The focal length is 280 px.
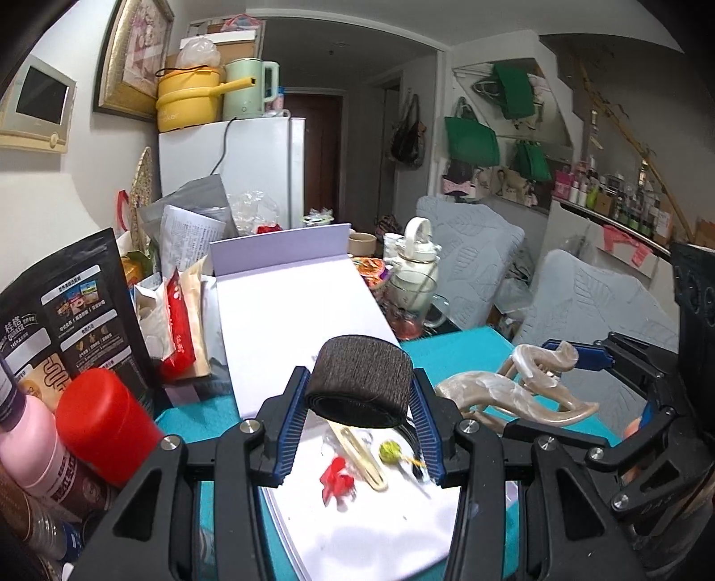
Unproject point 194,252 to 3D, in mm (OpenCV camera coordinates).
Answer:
(-274, -85, 402)

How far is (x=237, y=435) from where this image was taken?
0.071 metres

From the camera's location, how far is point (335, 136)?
130.11 inches

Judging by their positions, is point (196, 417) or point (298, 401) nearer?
point (298, 401)

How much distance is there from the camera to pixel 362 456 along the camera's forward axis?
0.262 m

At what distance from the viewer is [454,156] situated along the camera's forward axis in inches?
62.16

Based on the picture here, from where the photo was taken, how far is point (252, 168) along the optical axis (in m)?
0.790

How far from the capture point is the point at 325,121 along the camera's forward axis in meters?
3.148

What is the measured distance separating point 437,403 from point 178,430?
0.353 meters

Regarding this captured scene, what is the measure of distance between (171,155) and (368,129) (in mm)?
2841

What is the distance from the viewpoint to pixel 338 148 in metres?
3.402

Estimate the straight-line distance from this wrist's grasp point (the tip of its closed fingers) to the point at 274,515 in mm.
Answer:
189

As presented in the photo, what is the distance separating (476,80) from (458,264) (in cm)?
181.0

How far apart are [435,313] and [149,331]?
527 mm

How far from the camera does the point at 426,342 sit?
18.59 inches

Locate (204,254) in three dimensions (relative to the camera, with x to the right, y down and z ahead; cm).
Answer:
(-25.8, -8.1, 41.2)

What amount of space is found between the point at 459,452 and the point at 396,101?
3171 millimetres

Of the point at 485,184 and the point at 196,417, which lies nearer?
the point at 196,417

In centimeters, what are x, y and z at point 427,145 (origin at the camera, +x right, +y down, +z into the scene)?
(53.3, -117.4, 176.4)

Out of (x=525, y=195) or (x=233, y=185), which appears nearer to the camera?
(x=233, y=185)

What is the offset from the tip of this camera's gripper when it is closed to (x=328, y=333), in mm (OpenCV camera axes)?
(-36, 6, 226)

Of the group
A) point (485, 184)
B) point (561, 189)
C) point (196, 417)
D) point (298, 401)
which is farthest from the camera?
point (485, 184)

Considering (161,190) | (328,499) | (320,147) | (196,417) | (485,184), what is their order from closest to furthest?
(328,499)
(196,417)
(161,190)
(485,184)
(320,147)

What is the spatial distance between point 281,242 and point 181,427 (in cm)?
30.7

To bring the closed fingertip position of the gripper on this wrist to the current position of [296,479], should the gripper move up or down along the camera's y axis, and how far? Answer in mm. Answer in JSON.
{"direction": "down", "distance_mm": 165}

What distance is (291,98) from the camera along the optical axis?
9.278ft

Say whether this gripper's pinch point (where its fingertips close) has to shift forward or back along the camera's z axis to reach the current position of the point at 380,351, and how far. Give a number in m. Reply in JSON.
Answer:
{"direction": "back", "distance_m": 0.031}
